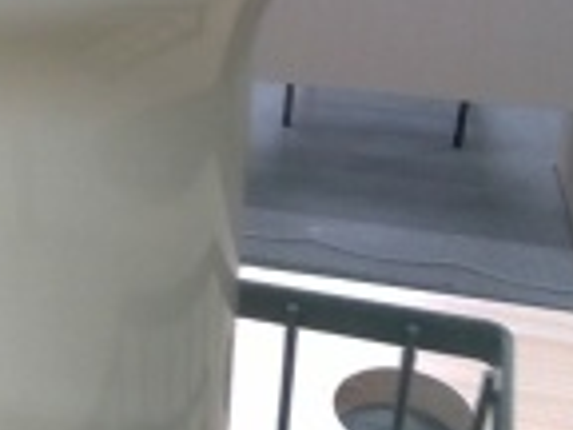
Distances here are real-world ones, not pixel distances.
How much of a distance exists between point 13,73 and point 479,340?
13.2 cm

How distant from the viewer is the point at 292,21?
157.7cm

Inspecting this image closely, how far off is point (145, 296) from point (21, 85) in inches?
1.61

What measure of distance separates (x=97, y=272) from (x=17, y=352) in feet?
0.06

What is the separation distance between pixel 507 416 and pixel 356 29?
144.2 centimetres

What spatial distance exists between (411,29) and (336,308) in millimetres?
1408

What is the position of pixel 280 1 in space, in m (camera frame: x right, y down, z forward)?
(-0.014, -0.382, 1.560)

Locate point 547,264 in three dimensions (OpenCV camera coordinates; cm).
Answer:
(50.3, 9.6, 183.9)

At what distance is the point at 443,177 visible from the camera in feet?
7.11

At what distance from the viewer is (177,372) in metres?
0.14

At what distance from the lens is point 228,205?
0.478 ft

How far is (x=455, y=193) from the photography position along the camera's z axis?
2099 mm

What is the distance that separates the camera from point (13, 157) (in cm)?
11.1

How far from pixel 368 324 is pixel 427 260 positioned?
163.0cm

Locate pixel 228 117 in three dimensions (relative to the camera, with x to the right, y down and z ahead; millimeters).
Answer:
(-9, -15, 136)

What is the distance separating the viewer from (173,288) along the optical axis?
13.6 cm

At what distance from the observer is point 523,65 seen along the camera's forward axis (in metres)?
1.57

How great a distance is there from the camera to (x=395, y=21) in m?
1.55
